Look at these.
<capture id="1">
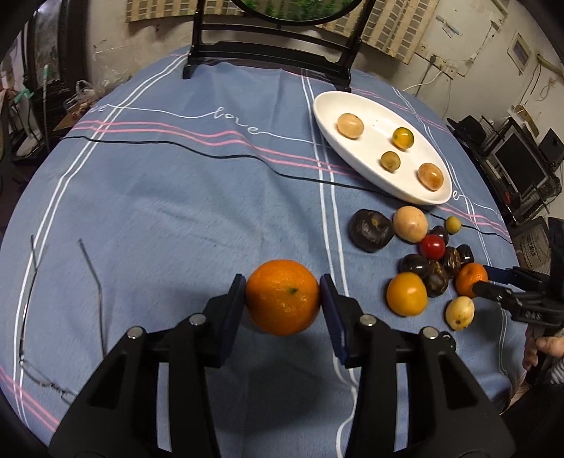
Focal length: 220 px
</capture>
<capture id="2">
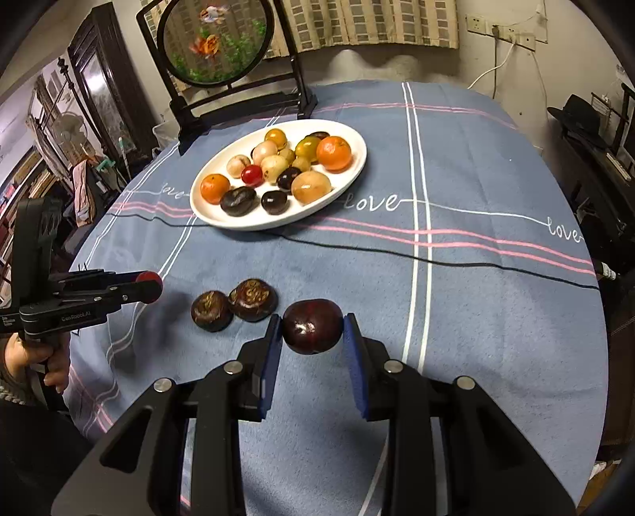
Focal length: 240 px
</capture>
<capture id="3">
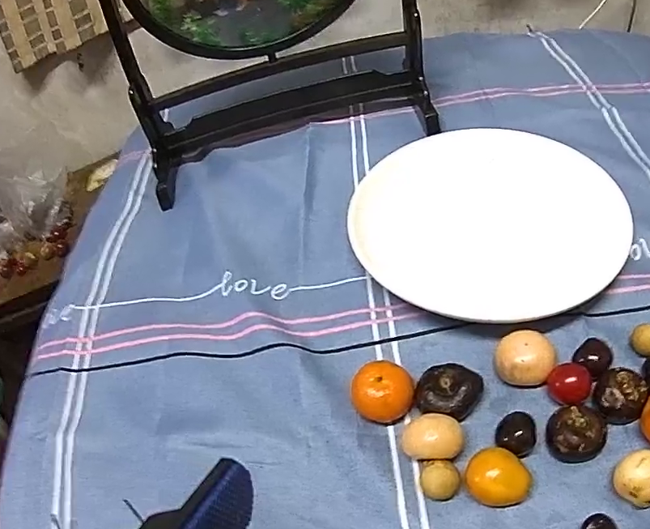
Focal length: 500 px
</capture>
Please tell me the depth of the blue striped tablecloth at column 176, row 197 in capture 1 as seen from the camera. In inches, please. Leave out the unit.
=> 7.0
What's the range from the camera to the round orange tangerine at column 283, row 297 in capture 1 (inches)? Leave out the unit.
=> 4.1
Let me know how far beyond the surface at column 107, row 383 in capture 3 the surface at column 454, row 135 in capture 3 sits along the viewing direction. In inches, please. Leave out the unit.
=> 3.3
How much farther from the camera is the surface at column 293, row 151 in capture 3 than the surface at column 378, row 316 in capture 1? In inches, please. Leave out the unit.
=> 17.5
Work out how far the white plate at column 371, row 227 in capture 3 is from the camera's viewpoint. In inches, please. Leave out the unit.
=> 18.2
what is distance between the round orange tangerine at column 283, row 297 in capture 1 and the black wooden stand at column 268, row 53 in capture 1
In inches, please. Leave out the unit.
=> 19.3
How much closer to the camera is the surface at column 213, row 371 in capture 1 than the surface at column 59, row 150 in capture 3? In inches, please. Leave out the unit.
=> 49.2
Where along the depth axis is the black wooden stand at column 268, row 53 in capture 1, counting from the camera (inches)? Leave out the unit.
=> 14.5
